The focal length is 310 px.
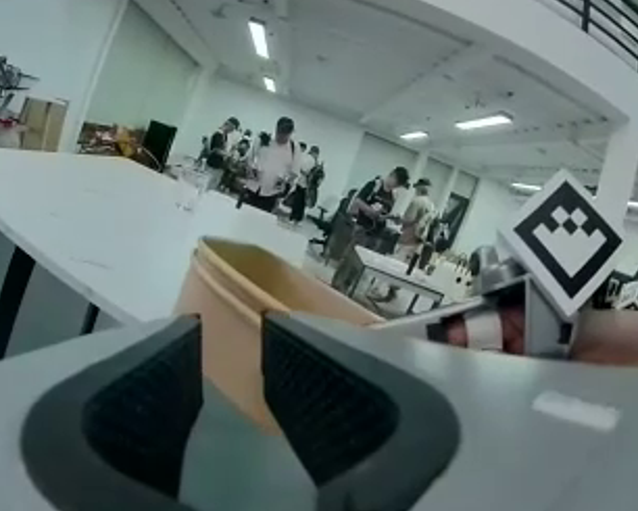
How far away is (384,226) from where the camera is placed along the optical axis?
11.487 ft

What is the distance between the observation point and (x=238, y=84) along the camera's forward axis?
4593mm

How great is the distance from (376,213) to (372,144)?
2746mm

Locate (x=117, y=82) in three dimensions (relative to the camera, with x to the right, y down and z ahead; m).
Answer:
(-2.604, -2.238, 3.135)

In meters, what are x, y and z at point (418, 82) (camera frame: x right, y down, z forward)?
(1.398, -2.134, 3.777)

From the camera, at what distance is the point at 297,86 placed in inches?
203.65

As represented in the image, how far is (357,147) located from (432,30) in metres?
2.888

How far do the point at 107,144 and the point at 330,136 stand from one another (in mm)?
3644

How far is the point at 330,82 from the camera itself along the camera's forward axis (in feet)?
15.933

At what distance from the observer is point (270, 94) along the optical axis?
4.748 m

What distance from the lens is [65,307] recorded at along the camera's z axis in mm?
1122

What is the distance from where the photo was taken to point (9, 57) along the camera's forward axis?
141.5cm

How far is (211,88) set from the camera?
179.05 inches

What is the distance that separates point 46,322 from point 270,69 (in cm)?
472.9

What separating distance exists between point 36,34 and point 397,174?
3.863m

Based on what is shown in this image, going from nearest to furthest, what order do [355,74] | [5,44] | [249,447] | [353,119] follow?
[249,447] → [5,44] → [355,74] → [353,119]

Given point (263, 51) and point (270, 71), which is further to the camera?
point (270, 71)

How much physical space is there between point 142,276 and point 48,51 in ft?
10.713

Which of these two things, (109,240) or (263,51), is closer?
(109,240)

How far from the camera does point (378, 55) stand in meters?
3.521

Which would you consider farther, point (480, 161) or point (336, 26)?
point (480, 161)

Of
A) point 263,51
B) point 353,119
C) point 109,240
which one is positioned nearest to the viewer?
point 109,240

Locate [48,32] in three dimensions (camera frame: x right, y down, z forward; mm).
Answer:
(-2404, -1972, 1669)
